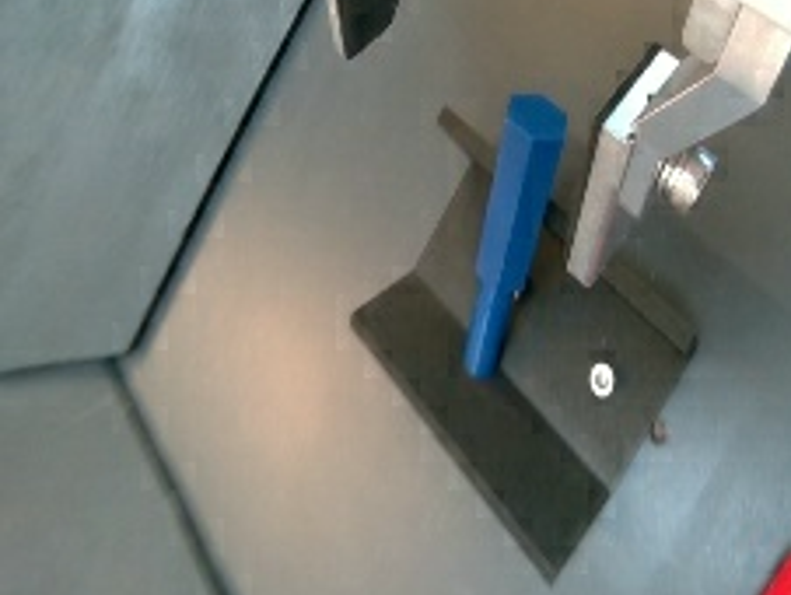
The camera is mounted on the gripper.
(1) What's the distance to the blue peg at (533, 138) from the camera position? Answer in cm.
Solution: 17.4 centimeters
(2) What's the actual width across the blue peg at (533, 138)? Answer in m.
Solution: 0.019 meters
